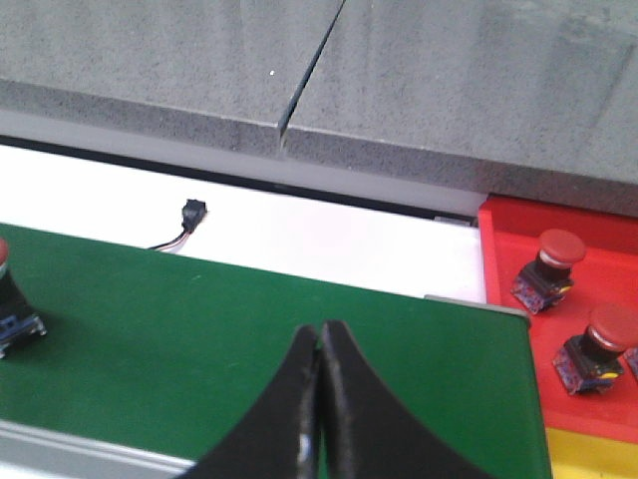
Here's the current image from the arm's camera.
In camera coordinates, the spot at pixel (67, 177) has a depth of 553mm.
The 3D distance between the spot at pixel (82, 235) and the spot at pixel (248, 459) comes to 480mm.
Comparing the spot at pixel (82, 235) with the spot at pixel (92, 435), the object at greater depth is the spot at pixel (82, 235).
In camera coordinates, the spot at pixel (60, 426) has a depth of 282mm.
